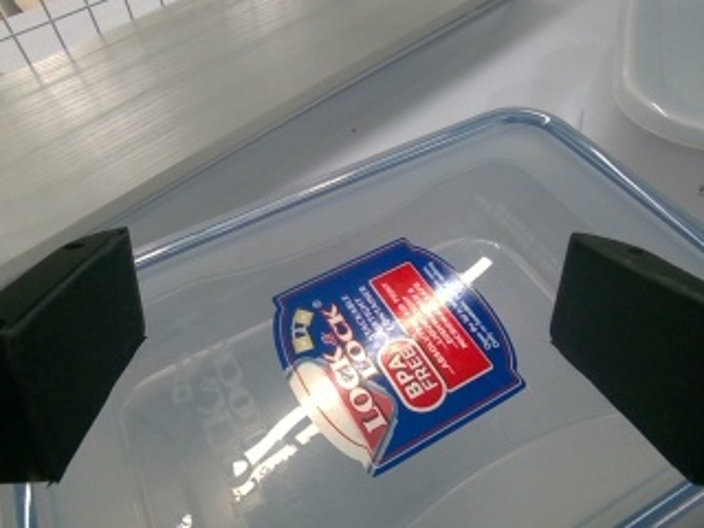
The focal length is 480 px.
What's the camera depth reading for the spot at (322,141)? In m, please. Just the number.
0.270

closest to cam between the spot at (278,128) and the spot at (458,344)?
spot at (458,344)

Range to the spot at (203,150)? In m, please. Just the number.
0.245

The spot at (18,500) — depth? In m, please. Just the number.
0.159

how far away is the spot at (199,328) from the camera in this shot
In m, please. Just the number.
0.200

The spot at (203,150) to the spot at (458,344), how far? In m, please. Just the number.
0.181

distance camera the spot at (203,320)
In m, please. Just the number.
0.202

